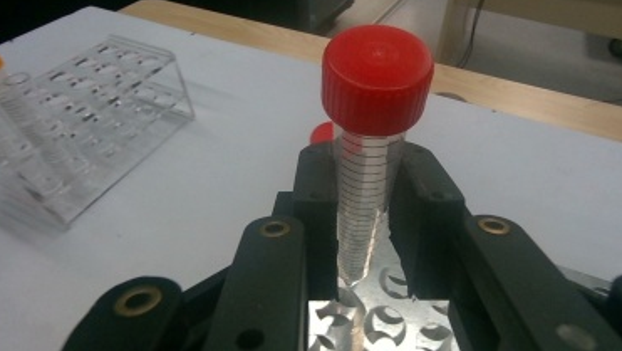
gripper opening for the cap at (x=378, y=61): 18 mm
